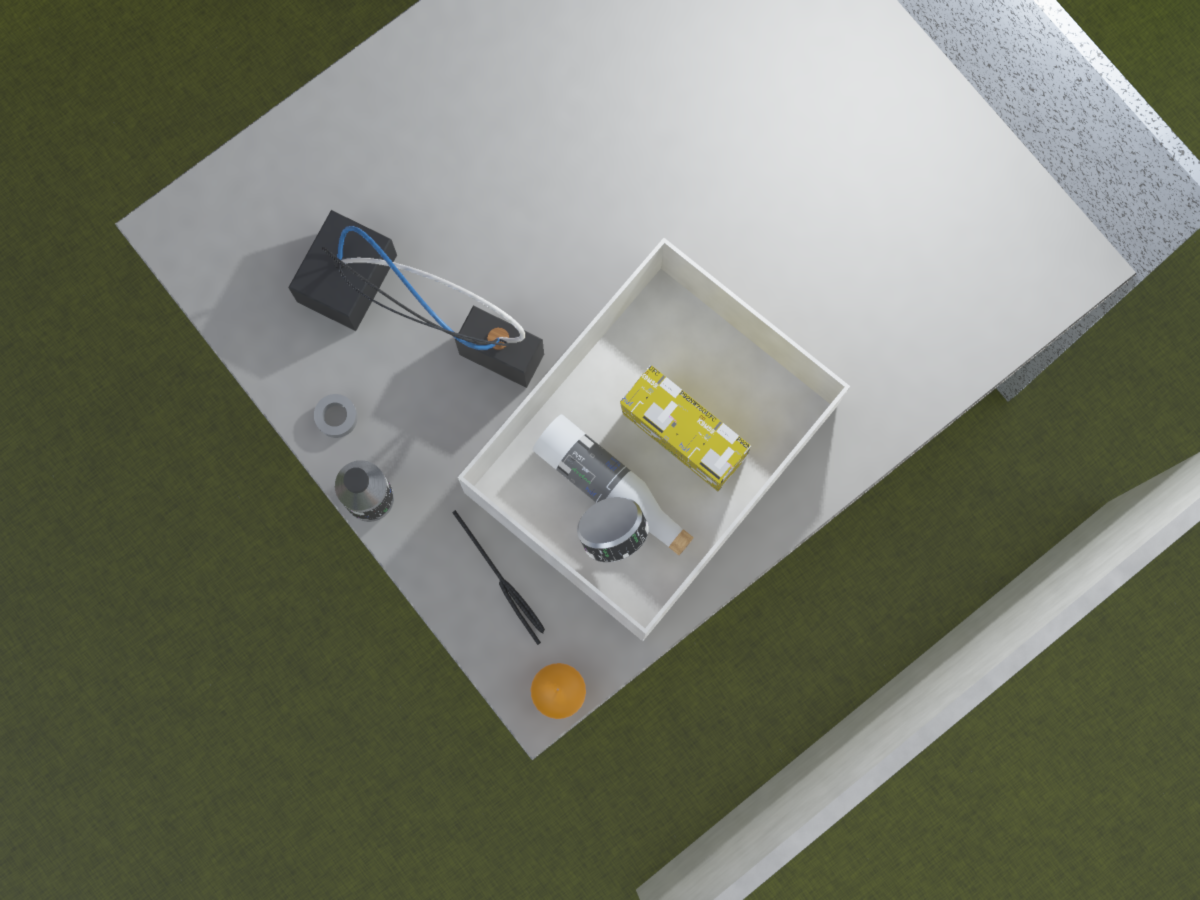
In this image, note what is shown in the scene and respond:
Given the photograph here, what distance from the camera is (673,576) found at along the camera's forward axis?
7.609 feet

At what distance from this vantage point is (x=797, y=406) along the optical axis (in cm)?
236.0

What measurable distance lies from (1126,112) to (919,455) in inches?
43.07

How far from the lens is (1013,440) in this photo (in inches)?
124.22

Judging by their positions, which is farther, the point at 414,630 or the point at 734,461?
the point at 414,630

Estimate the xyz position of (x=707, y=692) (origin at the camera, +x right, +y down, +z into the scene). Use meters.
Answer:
(0.183, 0.413, 3.073)

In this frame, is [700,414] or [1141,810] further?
[1141,810]

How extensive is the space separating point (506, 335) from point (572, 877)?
113.1cm

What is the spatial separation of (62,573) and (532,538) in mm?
1233

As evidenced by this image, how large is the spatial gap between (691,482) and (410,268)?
0.458 metres

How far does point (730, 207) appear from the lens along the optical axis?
7.915 ft

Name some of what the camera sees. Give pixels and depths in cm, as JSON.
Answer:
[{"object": "bottle", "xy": [604, 477], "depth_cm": 228.1}]

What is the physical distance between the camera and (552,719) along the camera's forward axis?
228.8 cm

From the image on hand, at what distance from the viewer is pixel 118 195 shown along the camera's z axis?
10.591 ft

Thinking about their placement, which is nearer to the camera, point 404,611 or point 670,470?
point 670,470

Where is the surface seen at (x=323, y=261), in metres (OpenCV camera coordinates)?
(-0.355, -0.242, 2.317)

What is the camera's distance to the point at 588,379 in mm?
2366

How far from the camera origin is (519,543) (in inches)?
91.69
